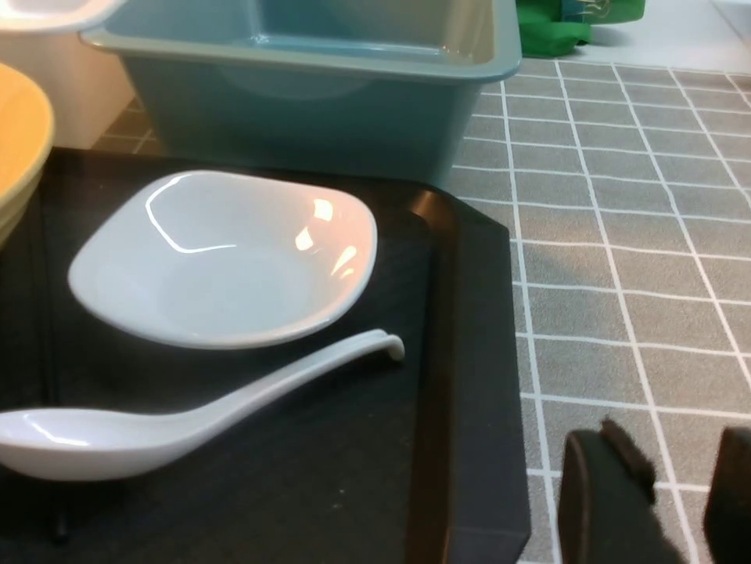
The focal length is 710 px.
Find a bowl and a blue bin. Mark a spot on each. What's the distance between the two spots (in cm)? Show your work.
Bowl: pixel (225, 265), depth ≈ 35.3 cm
Blue bin: pixel (302, 84), depth ≈ 36.6 cm
Difference in the image plane ≈ 10.0 cm
Depth difference = 36.6 - 35.3 = 1.3 cm
Distance = √(difference in the image plane² + depth difference²) = √(10.0² + 1.3²) = 10.1 cm
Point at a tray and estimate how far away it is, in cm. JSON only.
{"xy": [368, 472], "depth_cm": 26.7}
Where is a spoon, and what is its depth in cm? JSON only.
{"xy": [55, 443], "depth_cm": 23.3}
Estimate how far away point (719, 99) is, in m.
0.574
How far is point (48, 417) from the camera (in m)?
0.252
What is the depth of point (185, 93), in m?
0.378
